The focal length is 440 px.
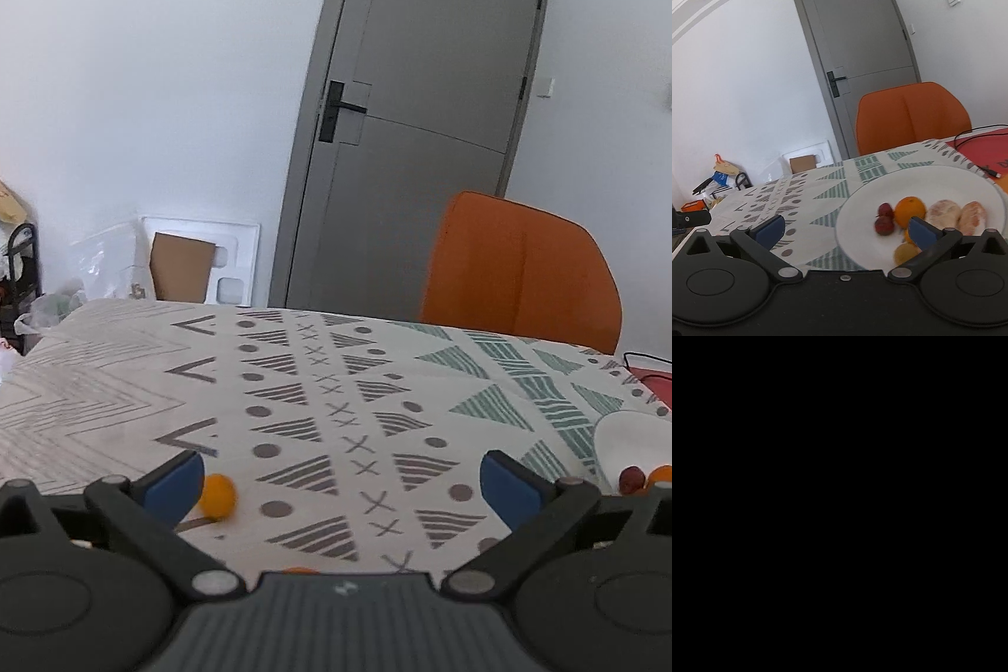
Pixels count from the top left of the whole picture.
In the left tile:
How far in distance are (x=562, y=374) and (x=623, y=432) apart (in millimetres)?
146

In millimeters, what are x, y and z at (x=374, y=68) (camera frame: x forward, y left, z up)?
(1400, -137, 995)

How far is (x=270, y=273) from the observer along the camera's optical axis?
1701 millimetres

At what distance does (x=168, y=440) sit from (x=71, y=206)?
159.8cm

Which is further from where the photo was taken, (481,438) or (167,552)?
(481,438)

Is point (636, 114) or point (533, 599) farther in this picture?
point (636, 114)

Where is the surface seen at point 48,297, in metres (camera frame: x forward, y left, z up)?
(1.368, 1.072, 0.154)

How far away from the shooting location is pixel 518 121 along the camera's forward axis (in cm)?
154.7

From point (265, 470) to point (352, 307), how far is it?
1.568m

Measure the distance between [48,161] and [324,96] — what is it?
3.603 feet

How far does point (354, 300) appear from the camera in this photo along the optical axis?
1799mm

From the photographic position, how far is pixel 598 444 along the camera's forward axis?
29.4 cm

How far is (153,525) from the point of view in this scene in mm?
72

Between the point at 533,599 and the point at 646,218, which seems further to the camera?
the point at 646,218

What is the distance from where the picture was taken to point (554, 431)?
36.1 centimetres

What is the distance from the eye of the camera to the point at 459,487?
281mm

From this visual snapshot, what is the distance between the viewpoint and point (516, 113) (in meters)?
1.539
